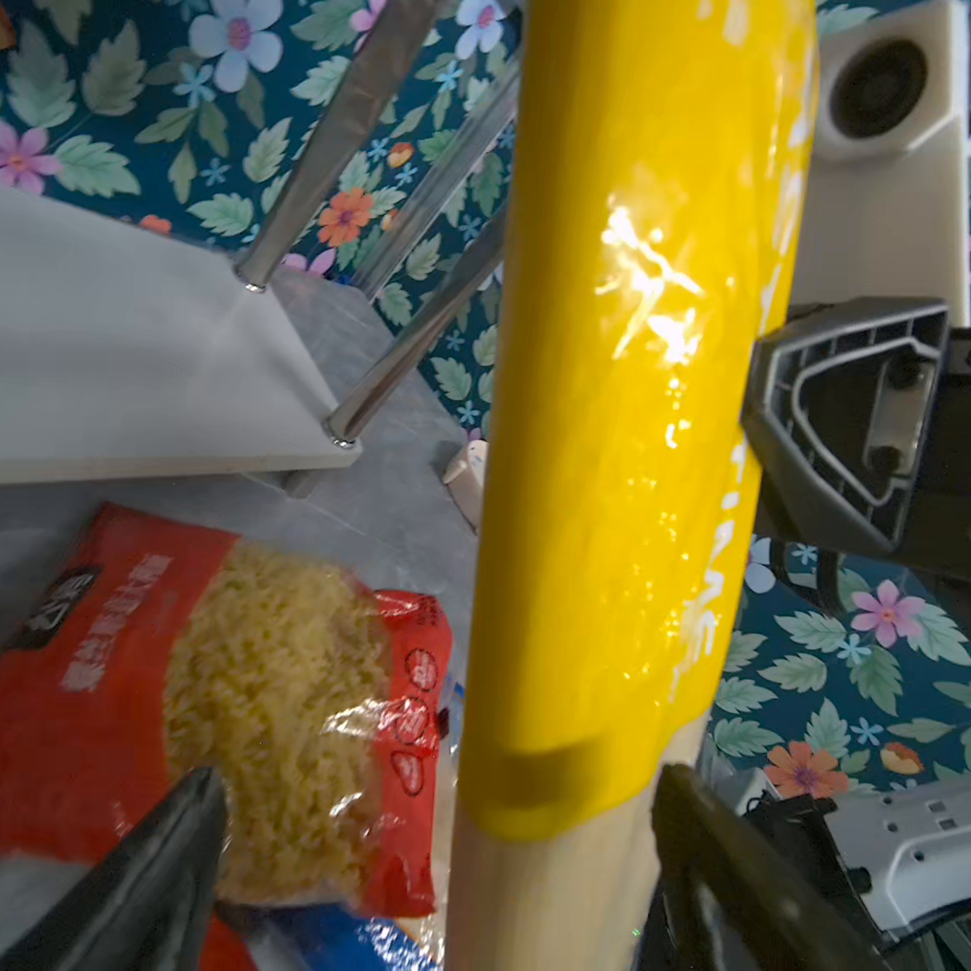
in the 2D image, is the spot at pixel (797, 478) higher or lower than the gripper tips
Higher
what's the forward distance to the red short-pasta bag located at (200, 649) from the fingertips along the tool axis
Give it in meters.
Approx. 0.127 metres
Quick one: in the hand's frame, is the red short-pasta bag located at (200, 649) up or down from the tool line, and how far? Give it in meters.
0.083 metres down
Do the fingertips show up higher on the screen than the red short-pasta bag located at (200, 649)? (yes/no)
No
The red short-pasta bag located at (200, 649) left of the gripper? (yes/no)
Yes
